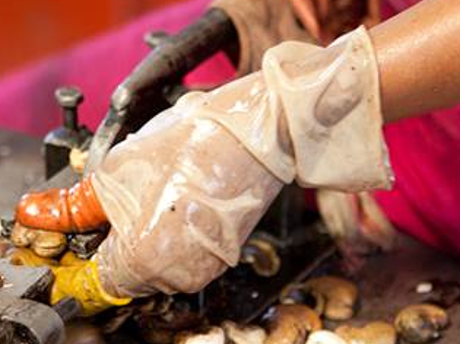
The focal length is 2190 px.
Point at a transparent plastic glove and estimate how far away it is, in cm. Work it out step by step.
Pixel: (237, 162)
Endpoints: (97, 261), (374, 69)
Size in pixels = √((374 - 97)² + (261 - 69)²) = 337 px
Actual size ≈ 15.0 cm
Depth = focal length · actual size / size in pixels = 2190 · 15.0 / 337 = 97.5 cm
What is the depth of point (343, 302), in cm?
108.6
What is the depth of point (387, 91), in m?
0.966
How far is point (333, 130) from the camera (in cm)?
97.1
